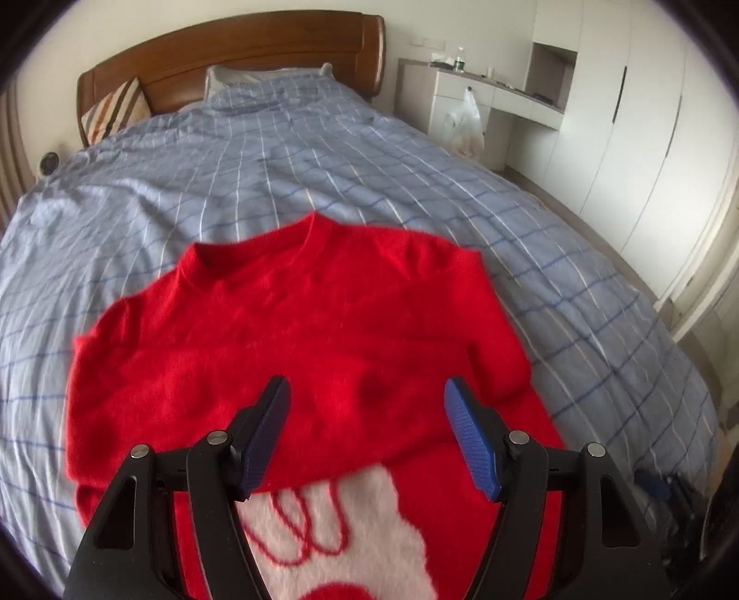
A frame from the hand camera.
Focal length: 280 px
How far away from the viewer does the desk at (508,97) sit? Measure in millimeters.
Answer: 1200 mm
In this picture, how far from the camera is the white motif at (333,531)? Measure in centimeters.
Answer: 11.7 cm
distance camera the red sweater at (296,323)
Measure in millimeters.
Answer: 212 mm
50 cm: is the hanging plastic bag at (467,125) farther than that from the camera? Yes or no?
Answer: yes
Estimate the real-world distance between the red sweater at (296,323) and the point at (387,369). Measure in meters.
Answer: 0.078 m
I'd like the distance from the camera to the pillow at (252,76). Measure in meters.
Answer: 0.932 m
